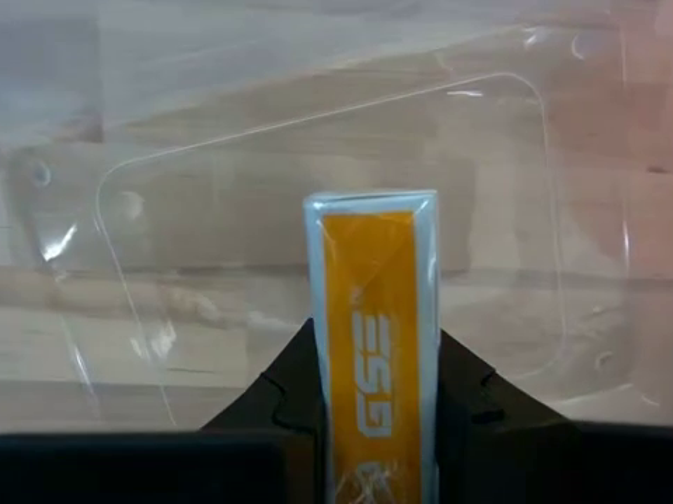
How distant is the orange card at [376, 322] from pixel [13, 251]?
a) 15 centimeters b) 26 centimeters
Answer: a
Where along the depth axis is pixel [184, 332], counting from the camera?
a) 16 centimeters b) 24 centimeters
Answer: a
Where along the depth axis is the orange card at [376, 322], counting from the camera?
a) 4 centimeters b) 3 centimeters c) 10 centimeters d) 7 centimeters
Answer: d
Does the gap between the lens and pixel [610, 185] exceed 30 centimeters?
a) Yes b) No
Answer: b
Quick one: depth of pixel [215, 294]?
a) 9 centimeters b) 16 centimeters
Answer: b
